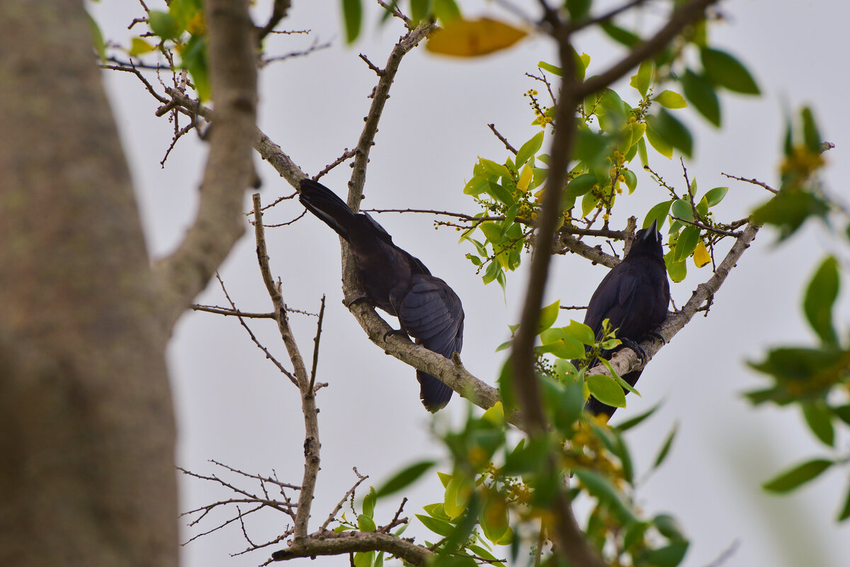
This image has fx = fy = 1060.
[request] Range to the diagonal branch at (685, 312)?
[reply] About 1.61 metres.
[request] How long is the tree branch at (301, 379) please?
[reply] About 0.40 metres.
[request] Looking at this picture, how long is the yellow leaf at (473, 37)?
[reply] About 0.07 metres.
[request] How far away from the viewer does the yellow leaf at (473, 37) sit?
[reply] About 0.80 metres.
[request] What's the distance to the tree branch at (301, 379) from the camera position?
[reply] About 1.26 metres.
